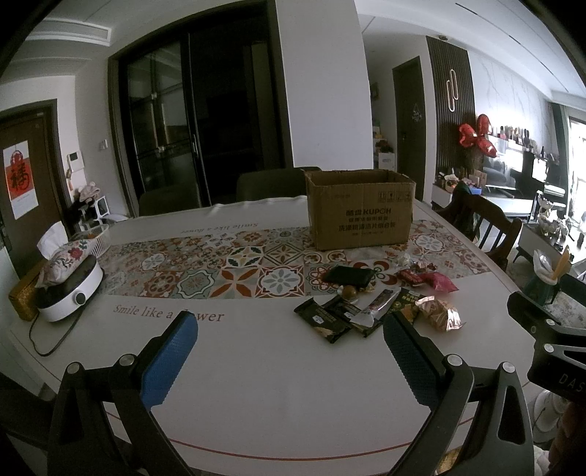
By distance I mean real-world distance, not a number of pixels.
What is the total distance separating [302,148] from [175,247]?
3.911 feet

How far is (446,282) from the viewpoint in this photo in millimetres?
323

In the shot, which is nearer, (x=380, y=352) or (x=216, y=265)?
(x=380, y=352)

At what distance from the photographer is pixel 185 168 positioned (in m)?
1.649

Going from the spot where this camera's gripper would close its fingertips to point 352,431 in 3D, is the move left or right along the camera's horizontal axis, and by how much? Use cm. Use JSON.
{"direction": "right", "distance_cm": 6.6}

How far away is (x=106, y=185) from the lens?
1.540m

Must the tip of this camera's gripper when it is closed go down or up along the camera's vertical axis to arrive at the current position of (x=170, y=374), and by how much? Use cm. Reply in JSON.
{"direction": "down", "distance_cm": 1.7}

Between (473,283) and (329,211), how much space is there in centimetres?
33.7

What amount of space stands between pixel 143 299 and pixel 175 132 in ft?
5.403

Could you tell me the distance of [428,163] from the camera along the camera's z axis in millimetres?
2295

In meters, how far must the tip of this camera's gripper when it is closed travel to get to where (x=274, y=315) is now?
0.226

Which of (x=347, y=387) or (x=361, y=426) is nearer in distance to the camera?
(x=361, y=426)

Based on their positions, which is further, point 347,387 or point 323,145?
point 323,145

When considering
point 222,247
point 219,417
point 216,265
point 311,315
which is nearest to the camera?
point 219,417

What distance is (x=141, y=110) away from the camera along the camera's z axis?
1.352m

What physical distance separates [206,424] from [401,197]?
51.5 cm

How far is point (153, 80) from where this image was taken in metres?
1.221

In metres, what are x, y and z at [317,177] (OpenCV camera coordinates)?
(0.068, -0.181, 0.547)

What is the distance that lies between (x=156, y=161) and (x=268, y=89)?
1.116m

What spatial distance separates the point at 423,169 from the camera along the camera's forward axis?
2.466 m

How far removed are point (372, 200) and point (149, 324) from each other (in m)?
0.495

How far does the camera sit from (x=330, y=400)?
0.696ft

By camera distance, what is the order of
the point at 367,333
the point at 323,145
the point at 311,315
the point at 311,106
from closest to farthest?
the point at 367,333
the point at 311,315
the point at 311,106
the point at 323,145

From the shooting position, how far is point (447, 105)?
1720mm

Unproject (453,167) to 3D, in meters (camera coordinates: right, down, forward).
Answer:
(1.992, -0.996, 2.088)

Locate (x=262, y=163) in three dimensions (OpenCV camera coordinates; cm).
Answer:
(-21.9, -67.3, 166.9)

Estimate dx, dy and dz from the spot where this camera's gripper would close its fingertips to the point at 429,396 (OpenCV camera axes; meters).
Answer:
(0.050, 0.018, -0.074)
